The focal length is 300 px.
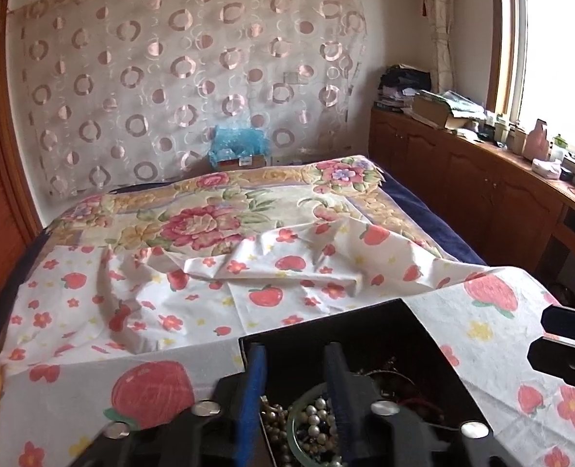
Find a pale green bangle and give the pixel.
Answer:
[296, 438]

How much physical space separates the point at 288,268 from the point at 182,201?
0.591 m

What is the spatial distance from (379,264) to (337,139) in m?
1.571

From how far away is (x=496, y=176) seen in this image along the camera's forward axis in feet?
3.762

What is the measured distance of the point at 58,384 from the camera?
193mm

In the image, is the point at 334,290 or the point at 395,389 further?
the point at 334,290

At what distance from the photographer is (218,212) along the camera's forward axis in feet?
3.452

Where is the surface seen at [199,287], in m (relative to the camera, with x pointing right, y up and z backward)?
(-0.217, -0.129, -0.704)

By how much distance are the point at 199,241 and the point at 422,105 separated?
1510 mm

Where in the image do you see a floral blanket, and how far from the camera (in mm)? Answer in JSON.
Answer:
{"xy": [209, 220], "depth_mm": 1009}

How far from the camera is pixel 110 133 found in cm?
159.2

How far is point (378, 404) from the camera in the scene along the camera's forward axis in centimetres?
7.3

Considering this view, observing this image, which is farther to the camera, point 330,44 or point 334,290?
point 330,44

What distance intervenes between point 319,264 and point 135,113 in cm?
157.0

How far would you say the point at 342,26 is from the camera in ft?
5.417

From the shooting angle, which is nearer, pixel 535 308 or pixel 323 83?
pixel 535 308

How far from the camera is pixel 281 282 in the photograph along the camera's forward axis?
0.718m

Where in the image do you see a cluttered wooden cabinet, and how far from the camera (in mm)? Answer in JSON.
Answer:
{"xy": [514, 181], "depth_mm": 1049}

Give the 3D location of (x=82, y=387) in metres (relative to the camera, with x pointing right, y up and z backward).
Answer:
(-0.189, -0.130, -0.196)

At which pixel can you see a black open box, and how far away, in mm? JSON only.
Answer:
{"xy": [344, 331], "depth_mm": 207}

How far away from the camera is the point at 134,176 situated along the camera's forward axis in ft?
5.867
